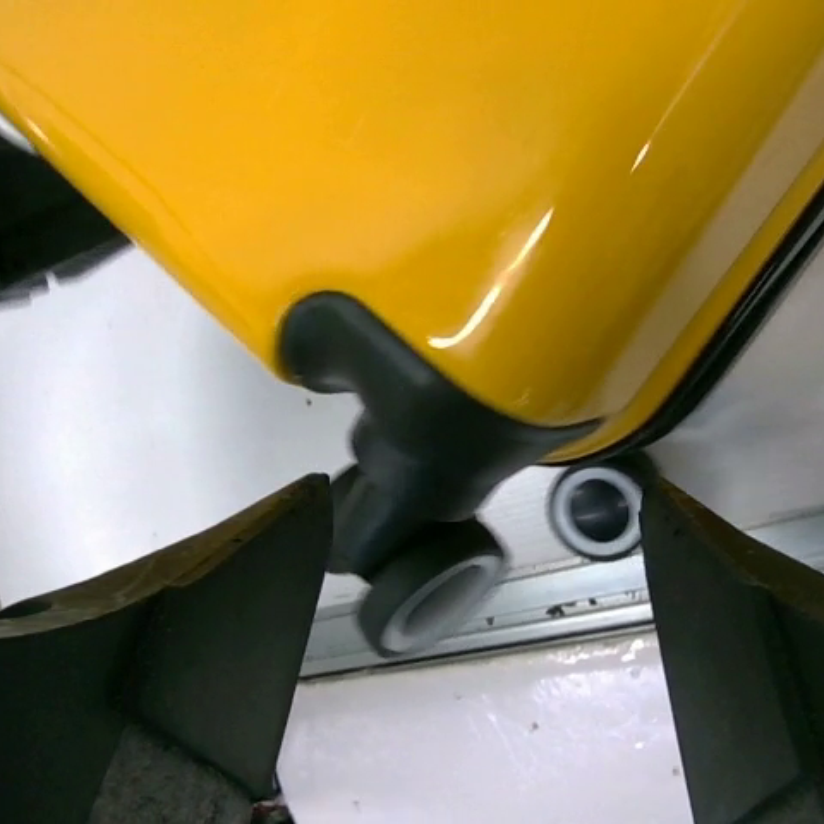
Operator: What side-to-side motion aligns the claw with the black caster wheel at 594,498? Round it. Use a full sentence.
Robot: The side-to-side move that centers the gripper on the black caster wheel at 594,498 is 2 inches right.
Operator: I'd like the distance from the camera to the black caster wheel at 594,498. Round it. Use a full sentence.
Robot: In camera coordinates, the black caster wheel at 594,498 has a depth of 13 inches.
